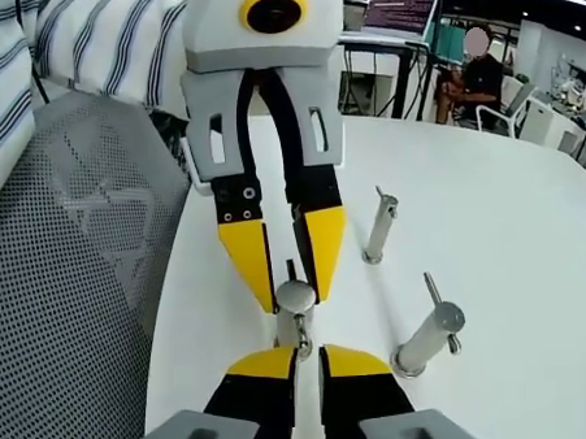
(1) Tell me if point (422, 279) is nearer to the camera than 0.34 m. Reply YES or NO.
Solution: YES
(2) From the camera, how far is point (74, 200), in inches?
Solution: 6.6 in, roughly.
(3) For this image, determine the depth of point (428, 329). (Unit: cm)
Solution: It's about 12.6 cm away.
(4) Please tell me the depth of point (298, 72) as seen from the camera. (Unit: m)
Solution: Close to 0.136 m.
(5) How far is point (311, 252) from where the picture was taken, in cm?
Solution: Somewhere near 13.3 cm.
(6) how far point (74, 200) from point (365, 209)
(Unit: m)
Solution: approx 0.280 m
